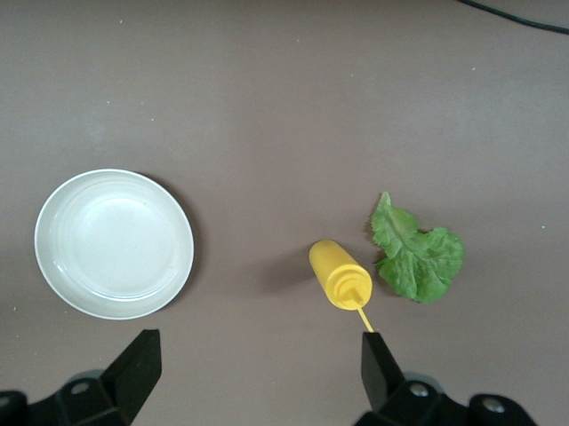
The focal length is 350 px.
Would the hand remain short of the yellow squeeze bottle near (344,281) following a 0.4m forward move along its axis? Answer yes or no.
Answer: No
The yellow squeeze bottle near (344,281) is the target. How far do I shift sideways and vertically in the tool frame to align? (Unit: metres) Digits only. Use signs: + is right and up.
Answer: +0.069, -0.026
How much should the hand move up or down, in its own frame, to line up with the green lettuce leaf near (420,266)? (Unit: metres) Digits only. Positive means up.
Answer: -0.050
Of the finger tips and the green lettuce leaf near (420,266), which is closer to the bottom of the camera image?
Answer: The finger tips
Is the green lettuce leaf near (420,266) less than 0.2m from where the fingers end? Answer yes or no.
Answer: No
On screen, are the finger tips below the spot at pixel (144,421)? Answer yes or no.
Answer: No
